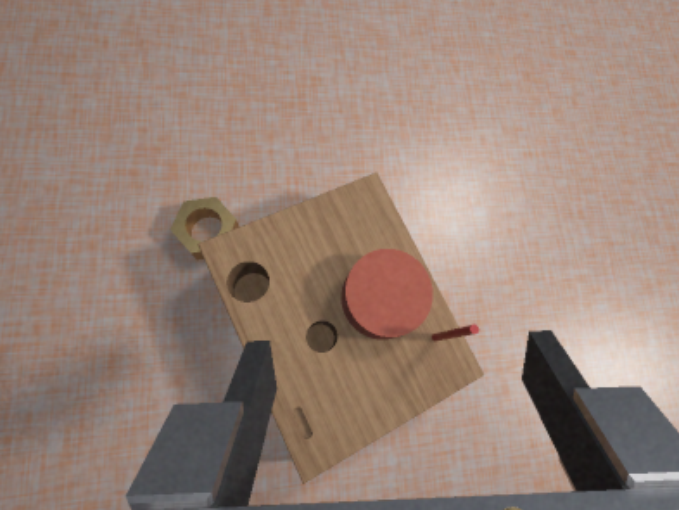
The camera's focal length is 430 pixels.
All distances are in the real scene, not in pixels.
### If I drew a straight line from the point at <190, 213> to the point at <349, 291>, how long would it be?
14.1 cm

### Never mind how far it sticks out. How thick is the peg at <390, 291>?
5.1 cm

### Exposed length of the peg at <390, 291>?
2.4 cm

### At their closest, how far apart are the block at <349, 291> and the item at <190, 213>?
0.5 cm

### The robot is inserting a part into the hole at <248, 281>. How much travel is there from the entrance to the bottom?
3.4 cm

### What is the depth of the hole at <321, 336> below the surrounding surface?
2.2 cm

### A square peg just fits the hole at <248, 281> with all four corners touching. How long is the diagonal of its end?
2.5 cm

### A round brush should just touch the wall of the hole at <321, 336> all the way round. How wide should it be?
1.9 cm

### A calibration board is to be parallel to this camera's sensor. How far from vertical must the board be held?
74 deg

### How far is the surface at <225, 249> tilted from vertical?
90 deg

